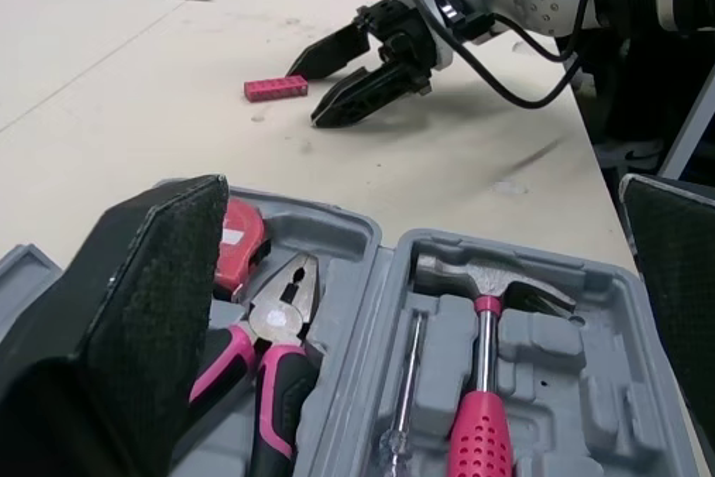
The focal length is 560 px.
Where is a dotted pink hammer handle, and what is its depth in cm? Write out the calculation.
Position in the image: (480, 456)
Endpoints: (449, 454), (512, 459)
Size in the image = √((512 - 449)² + (459 - 454)²) = 63 px
Physical size ≈ 2.2 cm
Distance = focal length · physical size / size in the image = 560 · 2.2 / 63 = 19.6 cm
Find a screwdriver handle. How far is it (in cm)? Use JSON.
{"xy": [286, 376], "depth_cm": 19.9}
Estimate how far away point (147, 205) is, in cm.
7.4
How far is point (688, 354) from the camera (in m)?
0.079
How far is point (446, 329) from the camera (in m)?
0.230
